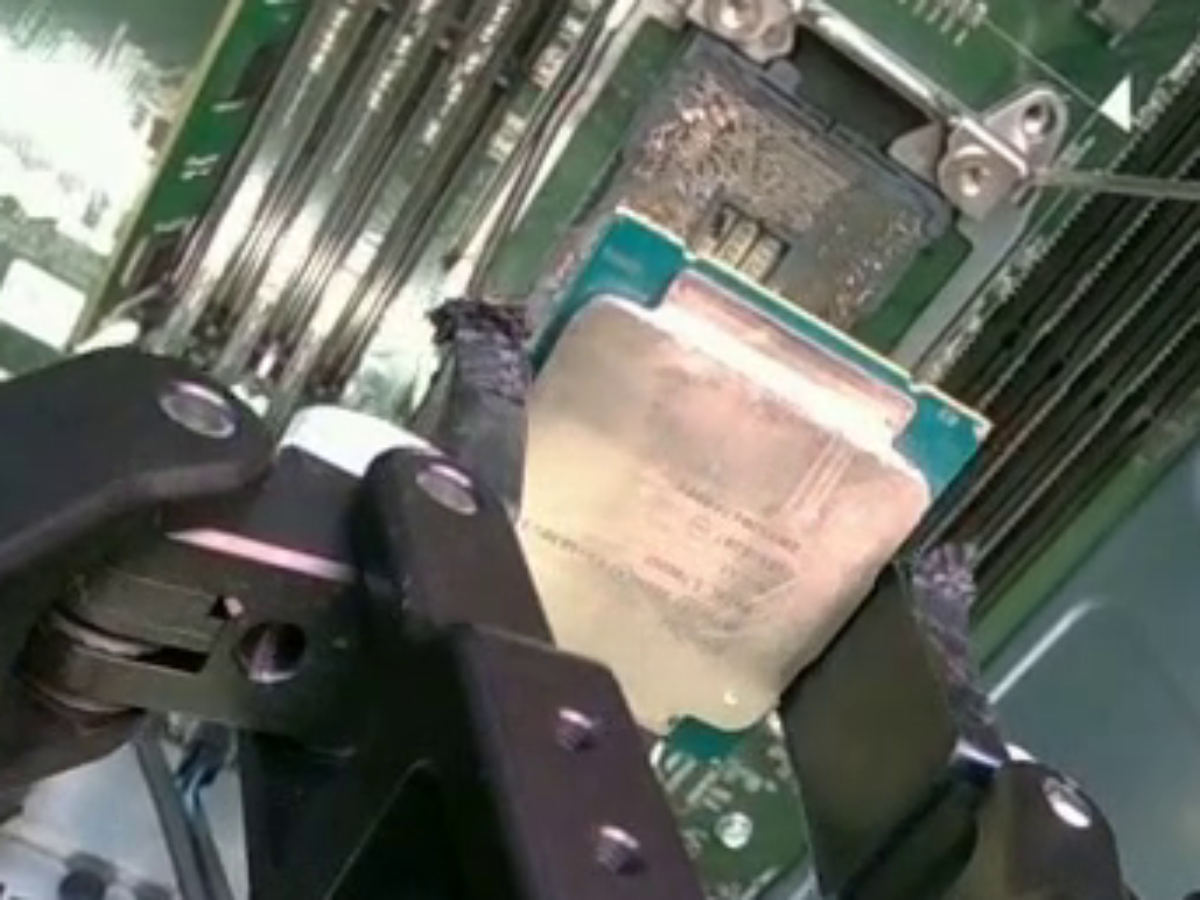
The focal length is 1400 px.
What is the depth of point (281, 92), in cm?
21.3
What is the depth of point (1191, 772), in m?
0.217
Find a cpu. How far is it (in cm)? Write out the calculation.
Location: (725, 506)
Edges: (532, 363), (860, 603)
Size in pixels = sqrt((860 - 532)**2 + (603 - 363)**2) = 406 px
Actual size ~ 4.4 cm
Distance from the camera = focal length * actual size / size in pixels = 1400 * 4.4 / 406 = 15.2 cm
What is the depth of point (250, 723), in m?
0.106
